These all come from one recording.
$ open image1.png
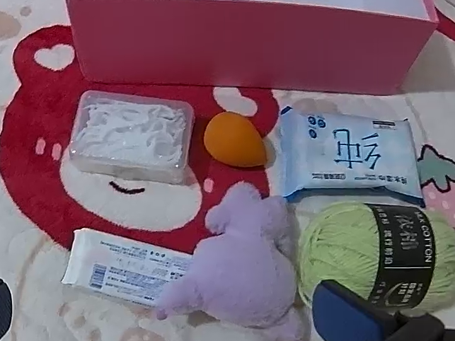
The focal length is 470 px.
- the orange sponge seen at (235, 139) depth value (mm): 363
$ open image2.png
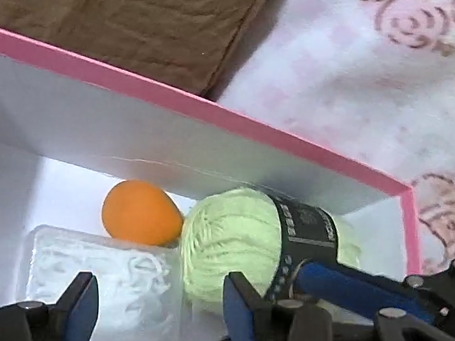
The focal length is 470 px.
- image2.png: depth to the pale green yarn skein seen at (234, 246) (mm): 254
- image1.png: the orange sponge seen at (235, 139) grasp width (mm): 54
